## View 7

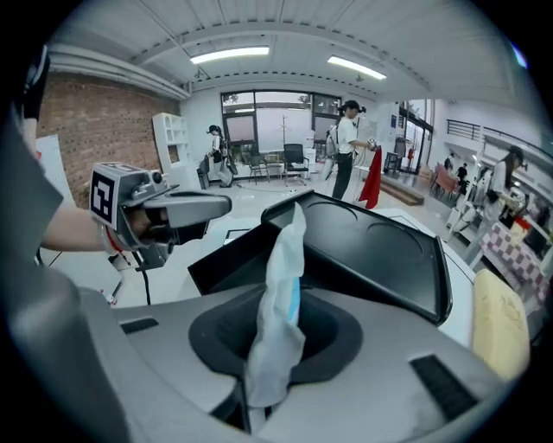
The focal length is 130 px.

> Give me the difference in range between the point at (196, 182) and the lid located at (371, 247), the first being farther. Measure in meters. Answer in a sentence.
My estimate is 2.73 m.
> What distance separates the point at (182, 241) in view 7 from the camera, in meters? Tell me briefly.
About 0.17 m.
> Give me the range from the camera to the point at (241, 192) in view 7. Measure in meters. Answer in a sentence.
It's 3.06 m away.
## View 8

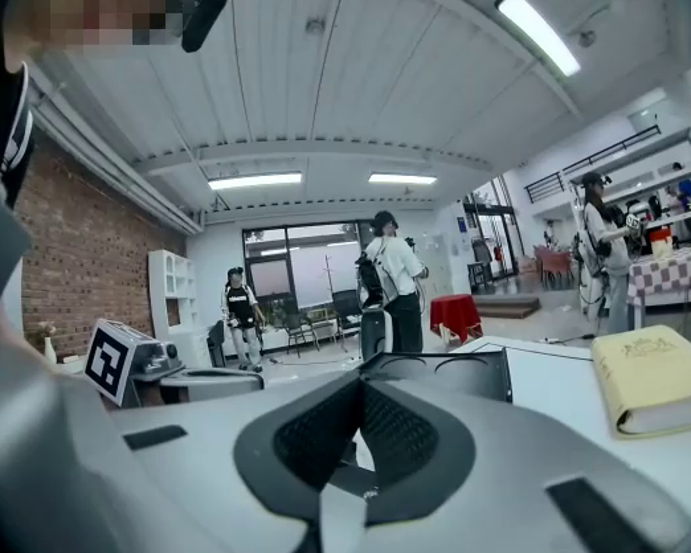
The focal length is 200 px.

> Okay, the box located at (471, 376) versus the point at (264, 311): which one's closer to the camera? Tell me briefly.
The box located at (471, 376).
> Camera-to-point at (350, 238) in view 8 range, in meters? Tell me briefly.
Estimated at 4.63 m.
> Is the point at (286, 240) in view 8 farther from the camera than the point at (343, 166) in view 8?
Yes.
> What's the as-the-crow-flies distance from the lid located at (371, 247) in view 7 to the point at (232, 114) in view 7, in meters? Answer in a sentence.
The distance is about 4.45 m.
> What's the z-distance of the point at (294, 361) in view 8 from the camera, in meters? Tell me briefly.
3.18 m or so.
